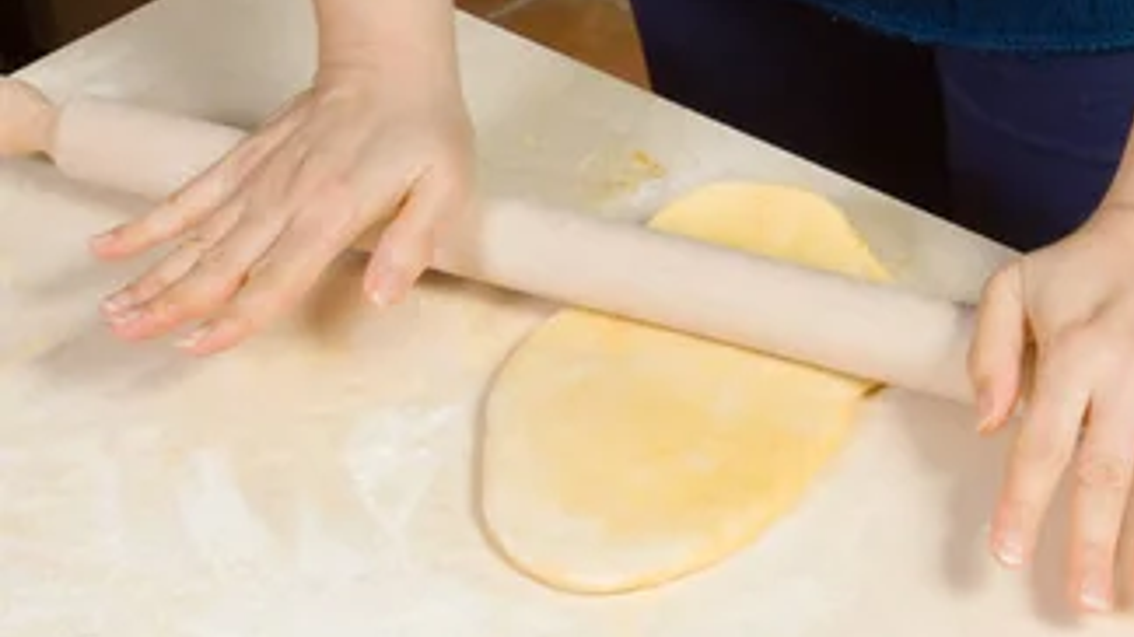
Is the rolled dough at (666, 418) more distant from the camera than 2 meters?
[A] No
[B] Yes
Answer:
[A]
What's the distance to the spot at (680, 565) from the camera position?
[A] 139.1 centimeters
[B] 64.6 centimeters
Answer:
[A]
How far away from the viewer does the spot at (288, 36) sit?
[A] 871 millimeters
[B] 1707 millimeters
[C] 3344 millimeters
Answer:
[B]
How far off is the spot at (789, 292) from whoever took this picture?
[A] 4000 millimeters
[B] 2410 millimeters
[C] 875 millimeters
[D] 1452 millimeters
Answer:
[D]
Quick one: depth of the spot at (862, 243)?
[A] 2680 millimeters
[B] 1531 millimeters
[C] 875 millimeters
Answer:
[B]
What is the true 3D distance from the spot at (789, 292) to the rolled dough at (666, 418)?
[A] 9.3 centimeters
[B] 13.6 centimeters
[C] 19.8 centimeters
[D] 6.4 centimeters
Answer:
[D]
